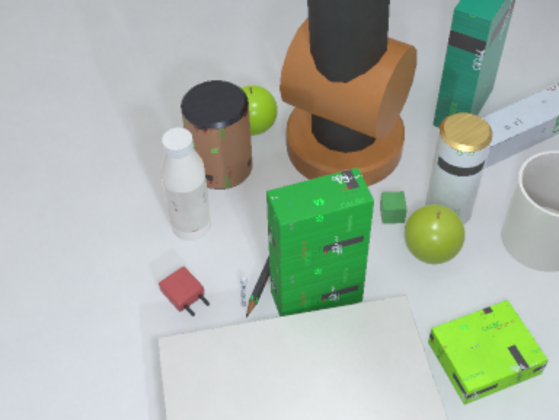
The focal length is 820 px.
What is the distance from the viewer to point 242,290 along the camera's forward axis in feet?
2.825

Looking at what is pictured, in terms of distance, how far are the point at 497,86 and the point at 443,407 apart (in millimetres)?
467

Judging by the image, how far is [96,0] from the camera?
117.3 centimetres

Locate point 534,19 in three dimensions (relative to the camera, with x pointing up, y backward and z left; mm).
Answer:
(262, -1130, -352)

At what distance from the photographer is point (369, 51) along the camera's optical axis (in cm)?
81.6

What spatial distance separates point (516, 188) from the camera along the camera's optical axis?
0.843 meters

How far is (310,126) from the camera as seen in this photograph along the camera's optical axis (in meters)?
0.965

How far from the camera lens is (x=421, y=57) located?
1.087m

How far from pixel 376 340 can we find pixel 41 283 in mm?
361

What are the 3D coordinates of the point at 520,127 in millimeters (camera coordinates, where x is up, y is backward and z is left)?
(95, -952, -279)

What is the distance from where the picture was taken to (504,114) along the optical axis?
0.965 m

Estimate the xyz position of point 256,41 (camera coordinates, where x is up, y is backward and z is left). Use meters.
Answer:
(0.229, -1.112, 0.031)

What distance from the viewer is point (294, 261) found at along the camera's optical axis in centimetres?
75.9

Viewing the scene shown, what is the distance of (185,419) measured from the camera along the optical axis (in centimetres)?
75.1

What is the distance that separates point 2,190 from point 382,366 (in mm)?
489
